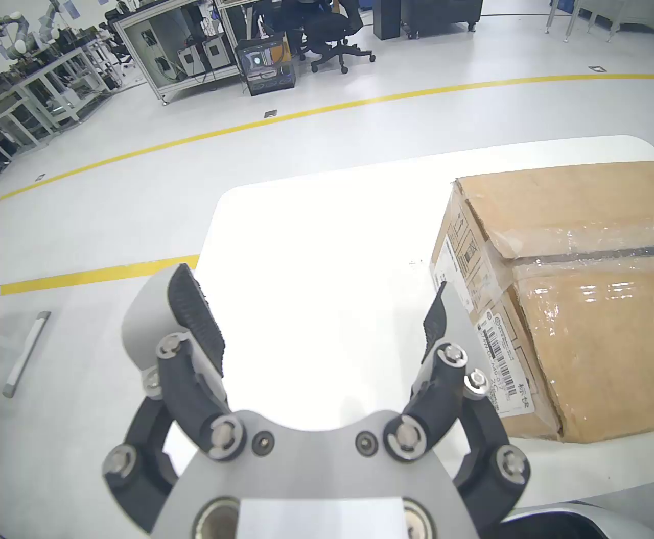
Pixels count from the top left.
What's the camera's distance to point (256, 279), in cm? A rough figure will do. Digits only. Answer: 44
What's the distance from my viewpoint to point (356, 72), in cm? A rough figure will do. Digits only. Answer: 228
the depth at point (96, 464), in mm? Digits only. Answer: 838
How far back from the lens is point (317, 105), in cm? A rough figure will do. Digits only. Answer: 203
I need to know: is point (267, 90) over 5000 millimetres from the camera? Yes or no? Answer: no
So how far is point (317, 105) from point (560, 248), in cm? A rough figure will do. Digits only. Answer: 232
